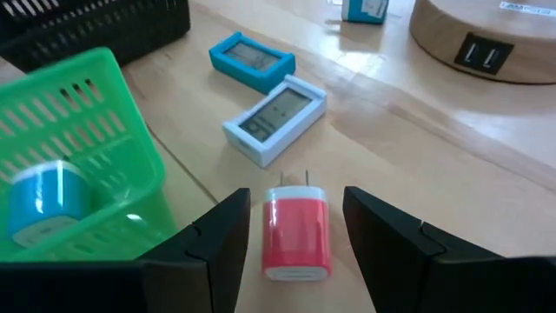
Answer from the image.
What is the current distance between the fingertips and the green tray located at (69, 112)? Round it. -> Close to 0.15 meters.
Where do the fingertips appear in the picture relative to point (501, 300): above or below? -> The fingertips appear above point (501, 300) in the picture.
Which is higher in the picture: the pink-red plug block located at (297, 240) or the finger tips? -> The finger tips are higher in the picture.
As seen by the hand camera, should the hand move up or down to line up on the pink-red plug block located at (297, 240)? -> It has to go down to point at the pink-red plug block located at (297, 240).
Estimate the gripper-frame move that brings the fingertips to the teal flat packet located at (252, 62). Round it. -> Using the gripper's own axes, the move from the fingertips to the teal flat packet located at (252, 62) is 0.03 meters to the left, 0.05 meters up and 0.13 meters forward.
